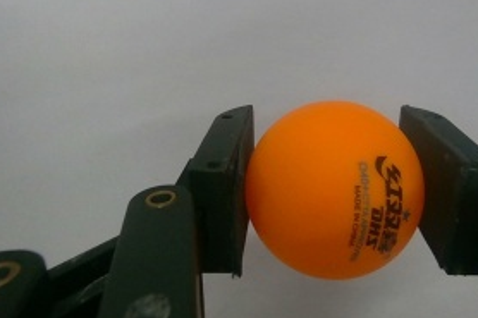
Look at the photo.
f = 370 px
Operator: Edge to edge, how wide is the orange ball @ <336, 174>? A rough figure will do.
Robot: 4 cm.
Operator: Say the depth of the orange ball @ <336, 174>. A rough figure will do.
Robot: 8 cm.
